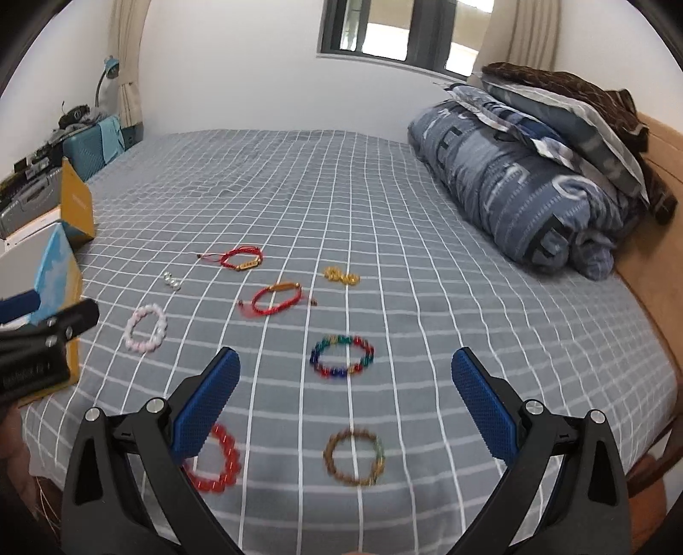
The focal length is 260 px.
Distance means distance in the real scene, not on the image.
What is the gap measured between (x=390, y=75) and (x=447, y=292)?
1.04 metres

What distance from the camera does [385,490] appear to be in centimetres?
17.5

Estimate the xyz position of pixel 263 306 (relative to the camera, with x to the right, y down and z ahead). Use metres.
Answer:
(-0.111, 0.036, 0.330)

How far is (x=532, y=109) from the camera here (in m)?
0.43

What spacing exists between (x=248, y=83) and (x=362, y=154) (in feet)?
2.16

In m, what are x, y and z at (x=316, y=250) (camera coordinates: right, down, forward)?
(-0.056, -0.049, 0.454)

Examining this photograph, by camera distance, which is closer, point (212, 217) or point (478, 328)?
point (478, 328)

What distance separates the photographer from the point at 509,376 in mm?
274

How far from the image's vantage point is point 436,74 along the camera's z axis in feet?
2.88

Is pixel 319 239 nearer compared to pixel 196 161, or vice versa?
pixel 319 239

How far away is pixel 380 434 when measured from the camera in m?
0.22

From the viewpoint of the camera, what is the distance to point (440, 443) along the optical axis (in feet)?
0.71

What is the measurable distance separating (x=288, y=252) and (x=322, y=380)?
0.797 ft

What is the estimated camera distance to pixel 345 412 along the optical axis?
23.8cm

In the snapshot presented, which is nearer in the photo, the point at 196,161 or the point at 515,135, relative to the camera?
the point at 515,135

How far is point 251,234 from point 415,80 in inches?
40.12

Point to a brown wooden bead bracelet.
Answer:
[354,457]

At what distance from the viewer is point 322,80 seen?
912 mm

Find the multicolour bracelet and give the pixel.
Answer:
(341,356)
